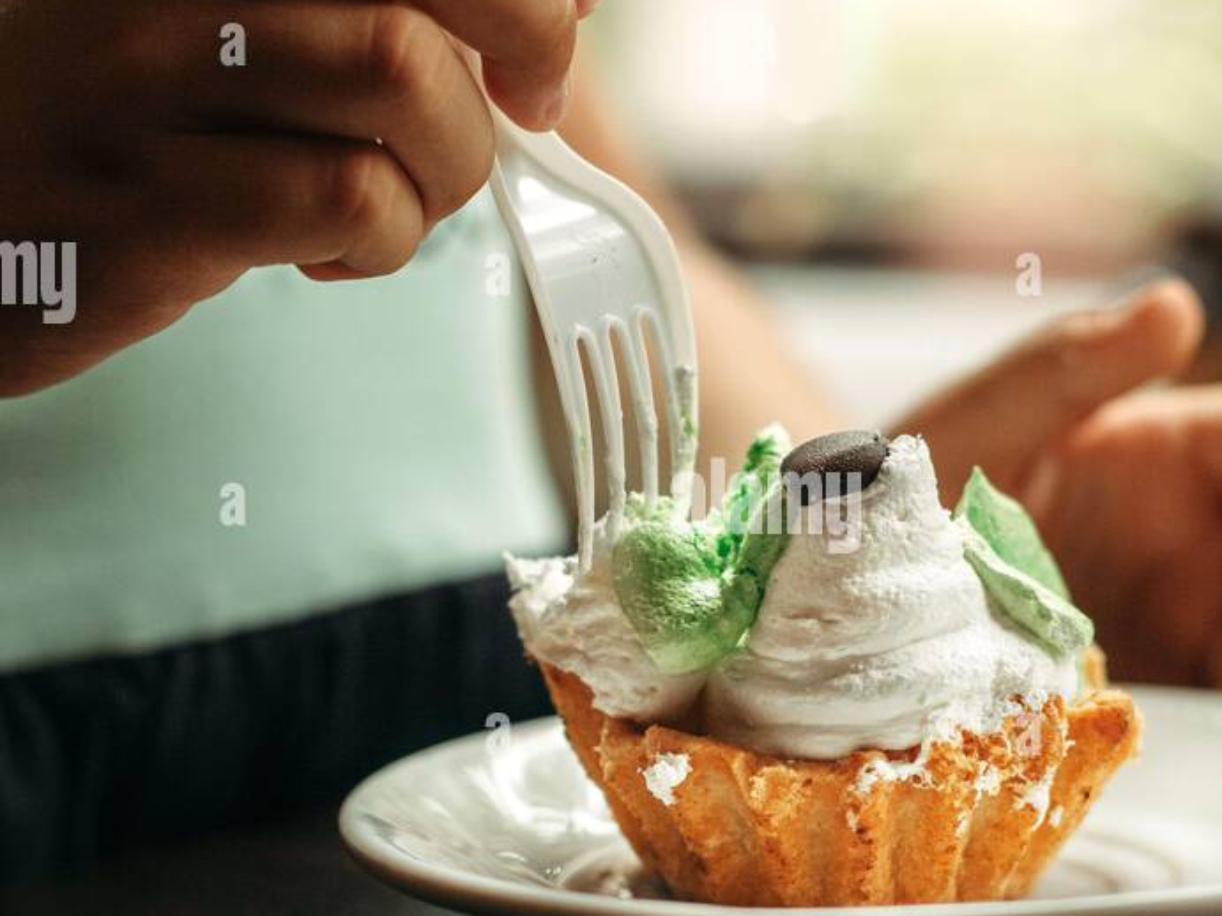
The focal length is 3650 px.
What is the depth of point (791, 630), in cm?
47.1
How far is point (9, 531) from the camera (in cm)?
60.7
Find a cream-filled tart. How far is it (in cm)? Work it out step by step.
Position in the image: (830, 681)
Edges: (519, 621), (1134, 740)
Size in pixels = sqrt((1134 - 519)^2 + (740 - 621)^2) = 626 px
Physical size ≈ 8.1 cm
Depth = focal length * physical size / size in pixels = 3650 * 8.1 / 626 = 47.2 cm
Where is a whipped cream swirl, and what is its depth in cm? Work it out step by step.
Position in the image: (878, 633)
Edges: (598, 697), (982, 584)
Size in pixels = sqrt((982 - 598)^2 + (697 - 584)^2) = 400 px
Physical size ≈ 5.2 cm
Depth = focal length * physical size / size in pixels = 3650 * 5.2 / 400 = 47.5 cm
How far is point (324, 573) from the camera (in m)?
0.648
